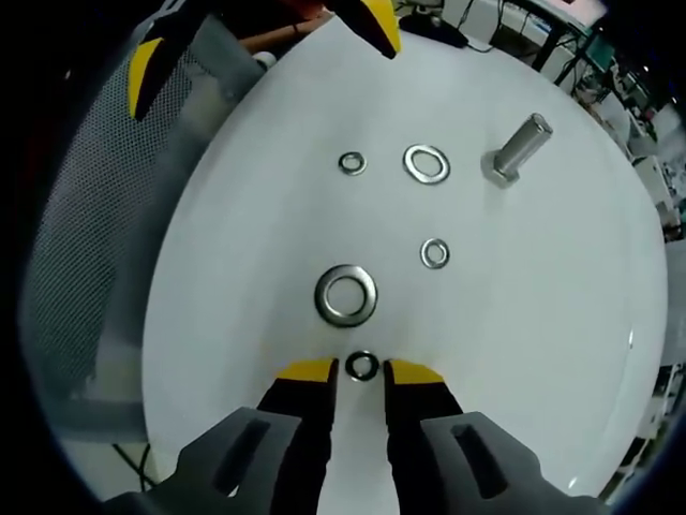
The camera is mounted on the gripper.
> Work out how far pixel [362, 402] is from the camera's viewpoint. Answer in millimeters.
118mm
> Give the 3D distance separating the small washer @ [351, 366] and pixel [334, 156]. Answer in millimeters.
138mm
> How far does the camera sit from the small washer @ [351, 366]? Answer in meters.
0.122m
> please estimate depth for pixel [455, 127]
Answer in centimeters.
15.6cm
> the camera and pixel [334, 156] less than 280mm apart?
Yes
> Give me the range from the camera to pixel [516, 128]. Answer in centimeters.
16.0cm
